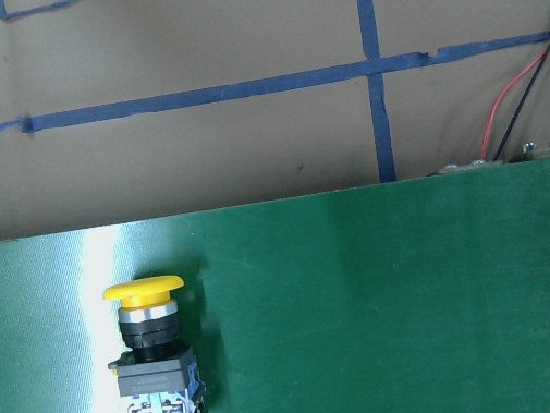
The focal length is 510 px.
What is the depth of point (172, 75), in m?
0.338
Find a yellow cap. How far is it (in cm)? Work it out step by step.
Location: (146, 293)
Opposite edges: (108, 299), (181, 287)
Apparent span = sqrt((181 - 108)^2 + (299 - 287)^2) = 74 px
Actual span ≈ 3.6 cm
Distance from the camera = focal length * actual span / apparent span = 510 * 3.6 / 74 = 24.8 cm
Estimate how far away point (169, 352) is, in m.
0.252
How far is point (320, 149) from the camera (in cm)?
33.3
